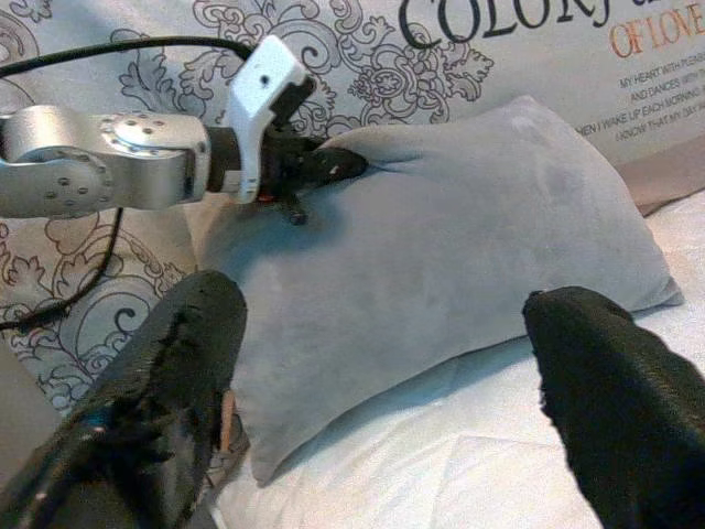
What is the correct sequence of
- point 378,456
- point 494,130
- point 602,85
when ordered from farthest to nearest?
point 602,85, point 494,130, point 378,456

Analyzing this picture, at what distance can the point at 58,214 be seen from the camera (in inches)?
10.88

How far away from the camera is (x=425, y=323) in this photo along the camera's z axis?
1.145 ft

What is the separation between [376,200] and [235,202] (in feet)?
0.364

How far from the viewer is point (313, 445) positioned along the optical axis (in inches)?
14.37

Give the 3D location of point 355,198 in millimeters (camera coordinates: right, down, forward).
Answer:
(2, -52, 364)

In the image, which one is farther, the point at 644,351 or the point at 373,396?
the point at 373,396

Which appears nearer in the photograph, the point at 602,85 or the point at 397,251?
the point at 397,251

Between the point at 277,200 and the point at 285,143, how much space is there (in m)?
0.049

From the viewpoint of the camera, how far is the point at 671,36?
1.833 ft

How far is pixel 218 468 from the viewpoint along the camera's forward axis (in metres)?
0.383

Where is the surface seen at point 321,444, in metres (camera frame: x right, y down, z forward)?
(-0.026, 0.145, 0.363)

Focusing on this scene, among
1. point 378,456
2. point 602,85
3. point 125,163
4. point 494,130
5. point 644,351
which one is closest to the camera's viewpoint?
point 644,351

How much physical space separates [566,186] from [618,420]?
1.157ft

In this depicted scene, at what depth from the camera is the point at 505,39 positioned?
0.479m

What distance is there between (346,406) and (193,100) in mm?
304

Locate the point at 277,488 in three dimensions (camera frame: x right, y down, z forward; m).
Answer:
(-0.059, 0.173, 0.348)

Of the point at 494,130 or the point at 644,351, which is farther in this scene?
the point at 494,130

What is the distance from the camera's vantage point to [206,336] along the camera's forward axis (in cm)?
7.5

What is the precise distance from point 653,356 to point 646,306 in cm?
39.0

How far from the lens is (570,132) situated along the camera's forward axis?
0.420m

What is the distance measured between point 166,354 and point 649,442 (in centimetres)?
7.0

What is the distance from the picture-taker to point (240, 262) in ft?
1.170
